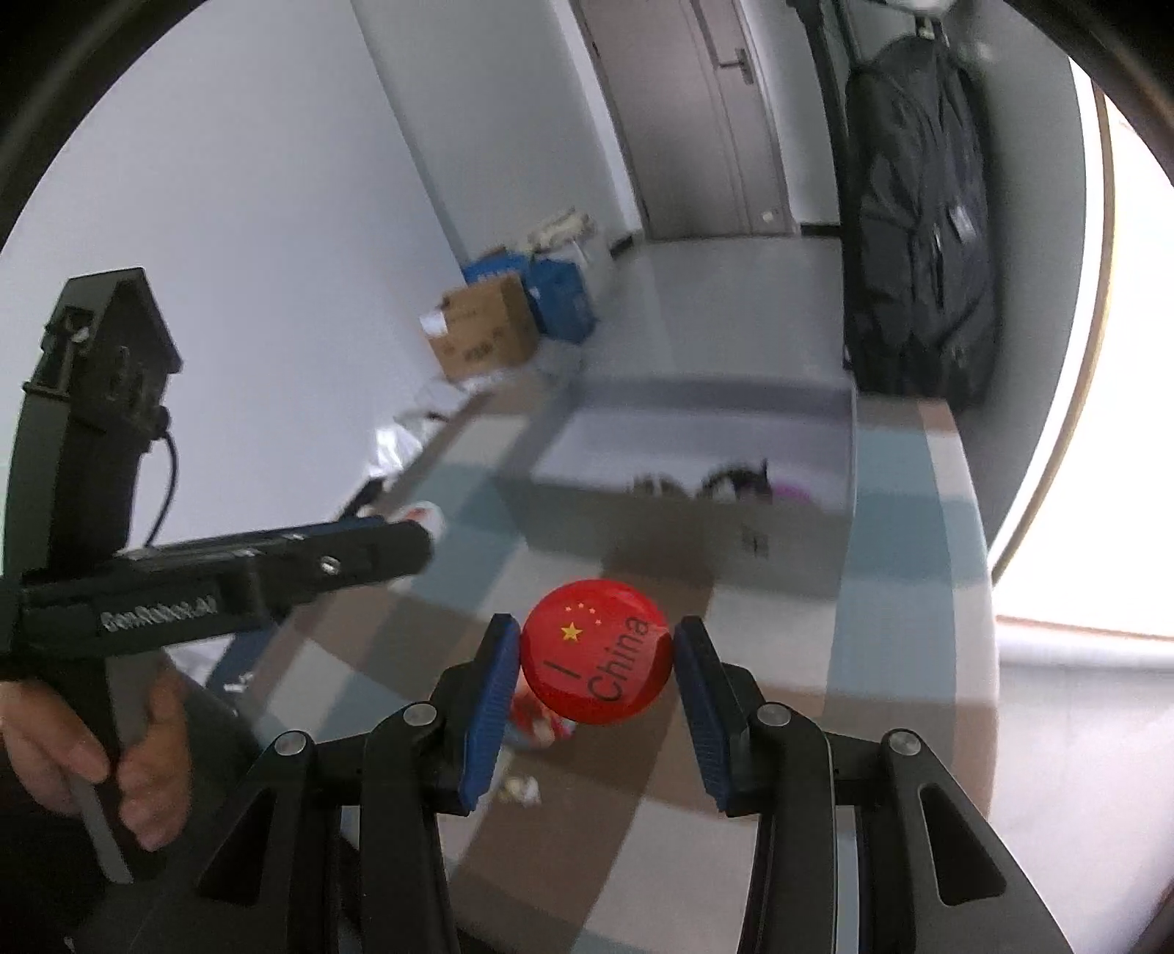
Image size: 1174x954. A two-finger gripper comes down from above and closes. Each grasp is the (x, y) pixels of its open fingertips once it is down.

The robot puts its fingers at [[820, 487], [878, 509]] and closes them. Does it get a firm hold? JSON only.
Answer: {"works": true}

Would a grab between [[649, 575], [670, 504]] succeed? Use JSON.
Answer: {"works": true}

